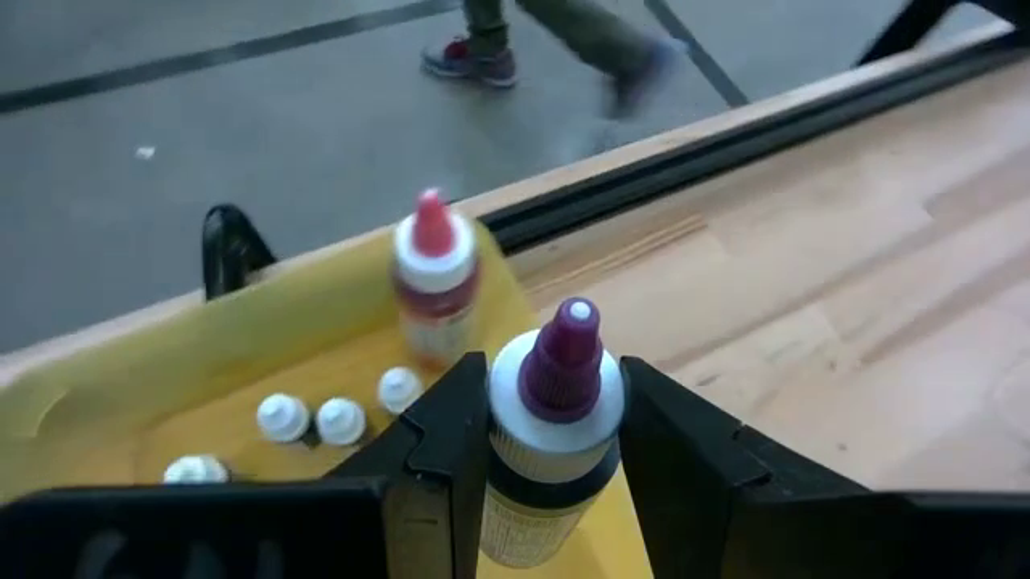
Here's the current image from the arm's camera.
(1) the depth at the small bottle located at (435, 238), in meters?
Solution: The camera is 0.176 m from the small bottle located at (435, 238).
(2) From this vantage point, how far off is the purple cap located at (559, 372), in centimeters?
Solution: It's roughly 8.6 cm from the lens.
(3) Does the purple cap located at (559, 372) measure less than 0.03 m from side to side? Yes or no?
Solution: yes
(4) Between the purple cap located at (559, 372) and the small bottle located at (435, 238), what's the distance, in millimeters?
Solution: roughly 101 mm
